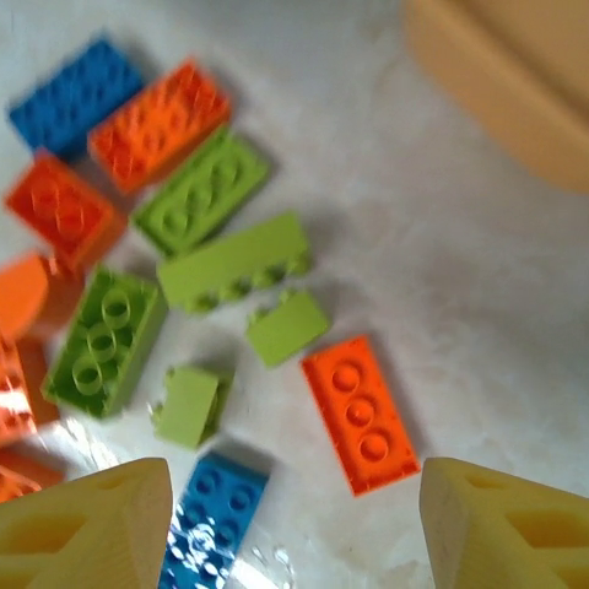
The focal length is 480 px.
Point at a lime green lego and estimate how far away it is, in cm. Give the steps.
Position in the image: (123, 309)
Opposite edges: (79, 407), (137, 277)
Span in pixels = √((137 − 79)² + (407 − 277)²) = 142 px
True span ≈ 6.3 cm
Depth = focal length × true span ÷ span in pixels = 480 × 6.3 ÷ 142 = 21.3 cm
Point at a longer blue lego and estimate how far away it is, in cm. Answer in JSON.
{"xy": [215, 509], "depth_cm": 20.6}
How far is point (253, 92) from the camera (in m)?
0.241
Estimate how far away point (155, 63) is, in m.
0.247
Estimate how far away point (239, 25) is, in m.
0.245
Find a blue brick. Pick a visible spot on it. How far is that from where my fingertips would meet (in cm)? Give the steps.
Where the fingertips would meet: at (296, 482), depth ≈ 9.3 cm
Blue brick: at (54, 119), depth ≈ 22.6 cm
Ahead = object depth − fingertip depth = 22.6 − 9.3 = 13.3 cm
Right of the fingertips ≈ -11.3 cm
Down from the fingertips ≈ -12.0 cm
Total distance = √(ahead² + right² + down²) = √(13.3² + (-11.3)² + (-12.0)²) = 21.2 cm
